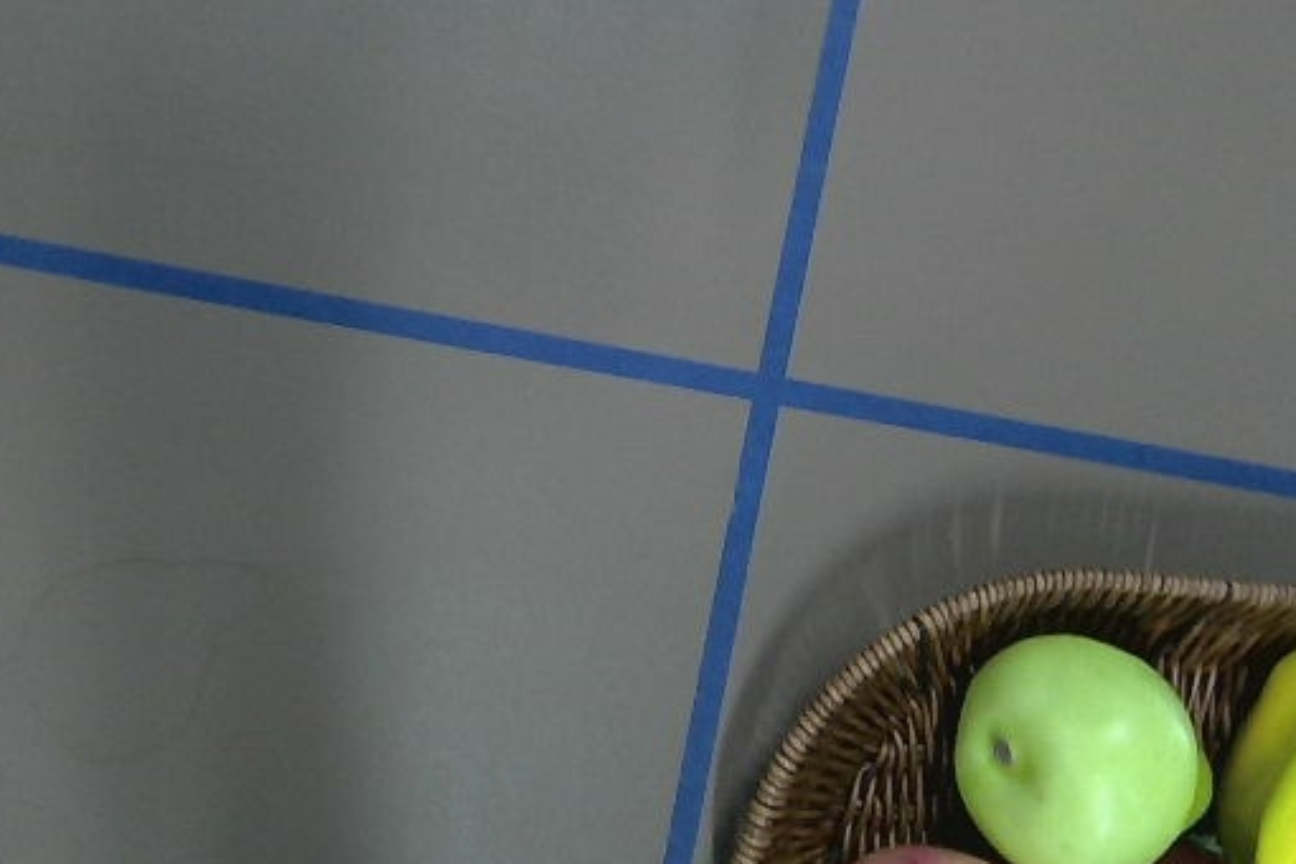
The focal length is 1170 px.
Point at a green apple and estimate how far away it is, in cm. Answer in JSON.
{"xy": [1083, 771], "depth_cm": 34.8}
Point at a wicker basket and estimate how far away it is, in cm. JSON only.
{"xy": [857, 783], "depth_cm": 40.1}
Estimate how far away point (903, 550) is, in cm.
41.1
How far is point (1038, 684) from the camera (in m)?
0.365
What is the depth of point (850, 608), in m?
0.410
